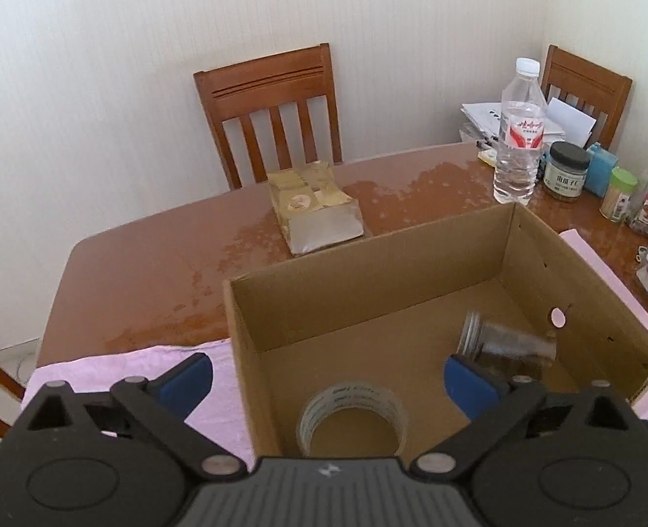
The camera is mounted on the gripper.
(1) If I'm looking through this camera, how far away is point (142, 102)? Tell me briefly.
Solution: Maybe 0.881 metres.
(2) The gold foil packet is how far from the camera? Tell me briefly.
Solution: It's roughly 0.433 metres from the lens.
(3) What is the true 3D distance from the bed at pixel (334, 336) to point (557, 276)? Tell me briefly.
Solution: The camera can't see the bed from here.
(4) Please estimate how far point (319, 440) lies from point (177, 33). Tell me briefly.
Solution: Looks like 1.007 metres.
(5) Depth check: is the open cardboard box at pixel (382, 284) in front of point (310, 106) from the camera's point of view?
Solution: yes
